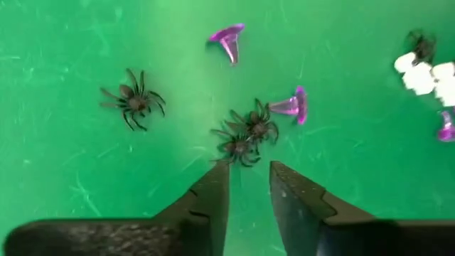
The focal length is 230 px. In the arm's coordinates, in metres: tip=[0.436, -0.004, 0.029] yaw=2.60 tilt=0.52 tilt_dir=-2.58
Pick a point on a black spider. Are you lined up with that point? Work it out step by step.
Black spider: at (237, 146)
Going straight down, the gripper lands at: (233, 167)
Gap right in the image ≈ 0.003 m
Gap up in the image ≈ 0.013 m
Image right, in the arm's axes = (cos(yaw), sin(yaw)) = (cos(2.60), sin(2.60)) = (-0.857, 0.516)
Image up, in the arm's axes = (-sin(yaw), cos(yaw)) = (-0.516, -0.857)
Move = gap right × image right + gap up × image up = 0.003 × (-0.857, 0.516) + 0.013 × (-0.516, -0.857) = (-0.009, -0.010) m
Goal = tip + move = (0.436, -0.004) + (-0.009, -0.010) = (0.427, -0.014) m
Distance to move = √((-0.009)² + (-0.010)²) = 0.013 m
Lined up (within 0.02 m)? 0.013 < 0.02, so yes
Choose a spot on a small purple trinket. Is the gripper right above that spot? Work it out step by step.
Small purple trinket: at (293, 107)
Going straight down, the gripper lands at: (233, 167)
Gap right in the image ≈ 0.041 m
Gap up in the image ≈ 0.039 m
Image right, in the arm's axes = (cos(yaw), sin(yaw)) = (cos(2.60), sin(2.60)) = (-0.857, 0.516)
Image up, in the arm's axes = (-sin(yaw), cos(yaw)) = (-0.516, -0.857)
Move = gap right × image right + gap up × image up = 0.041 × (-0.857, 0.516) + 0.039 × (-0.516, -0.857) = (-0.055, -0.012) m
Goal = tip + move = (0.436, -0.004) + (-0.055, -0.012) = (0.381, -0.016) m
Distance to move = √((-0.055)² + (-0.012)²) = 0.056 m
Lined up (within 0.02 m)? 0.056 ≥ 0.02, so no
